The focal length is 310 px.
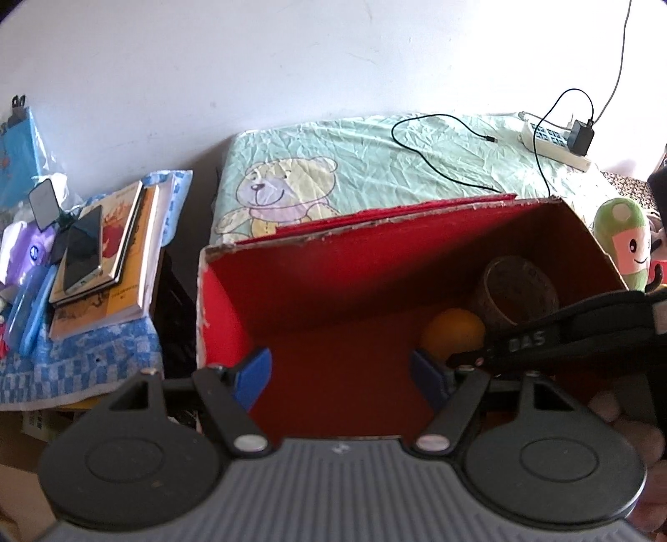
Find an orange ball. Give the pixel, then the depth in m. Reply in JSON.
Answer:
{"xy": [451, 332], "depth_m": 0.231}

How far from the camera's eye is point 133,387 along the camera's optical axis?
75mm

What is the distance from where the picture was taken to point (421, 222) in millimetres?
207

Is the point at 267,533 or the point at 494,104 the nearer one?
the point at 267,533

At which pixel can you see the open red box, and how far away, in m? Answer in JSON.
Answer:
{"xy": [266, 292], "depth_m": 0.228}

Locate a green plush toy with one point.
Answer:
(623, 241)

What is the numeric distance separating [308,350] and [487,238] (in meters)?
0.188

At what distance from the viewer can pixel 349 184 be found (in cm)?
42.6

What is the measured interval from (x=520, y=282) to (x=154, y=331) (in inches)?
15.96

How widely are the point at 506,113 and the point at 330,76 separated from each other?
1.410ft

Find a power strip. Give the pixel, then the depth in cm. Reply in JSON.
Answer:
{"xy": [554, 144], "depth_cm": 47.9}

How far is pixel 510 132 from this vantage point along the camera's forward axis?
551 mm

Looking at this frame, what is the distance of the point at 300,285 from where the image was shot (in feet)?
0.761

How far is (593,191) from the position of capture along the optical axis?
445 mm

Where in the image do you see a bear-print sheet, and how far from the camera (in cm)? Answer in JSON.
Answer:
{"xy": [333, 174], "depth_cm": 44.1}

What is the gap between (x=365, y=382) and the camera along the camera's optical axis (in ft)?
0.862

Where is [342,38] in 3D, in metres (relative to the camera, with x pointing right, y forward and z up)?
(-0.002, 0.431, 0.423)

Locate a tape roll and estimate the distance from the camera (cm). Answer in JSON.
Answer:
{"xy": [517, 292], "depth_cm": 29.1}

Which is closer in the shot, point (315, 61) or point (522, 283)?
point (522, 283)

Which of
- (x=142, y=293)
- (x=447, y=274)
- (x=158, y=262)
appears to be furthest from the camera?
(x=158, y=262)

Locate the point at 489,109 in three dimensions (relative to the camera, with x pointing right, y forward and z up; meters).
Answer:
(0.337, 0.587, 0.387)

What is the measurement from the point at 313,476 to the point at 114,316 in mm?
365

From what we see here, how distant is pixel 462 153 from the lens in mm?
488
